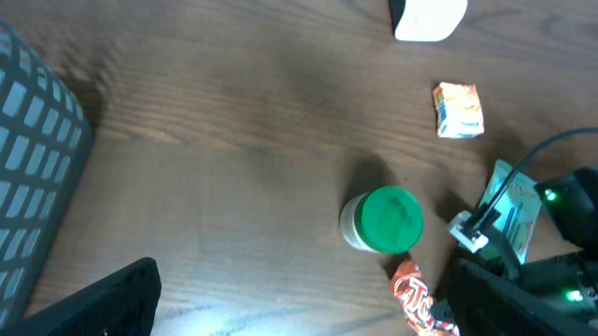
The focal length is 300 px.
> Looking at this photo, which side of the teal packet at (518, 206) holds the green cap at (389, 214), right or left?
Left
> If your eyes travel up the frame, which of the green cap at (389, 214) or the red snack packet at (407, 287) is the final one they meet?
The green cap
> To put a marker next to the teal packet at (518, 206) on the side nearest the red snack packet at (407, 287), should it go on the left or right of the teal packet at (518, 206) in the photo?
Left
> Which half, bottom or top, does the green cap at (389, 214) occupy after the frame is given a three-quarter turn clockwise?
Top
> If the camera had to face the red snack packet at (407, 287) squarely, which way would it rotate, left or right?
Right
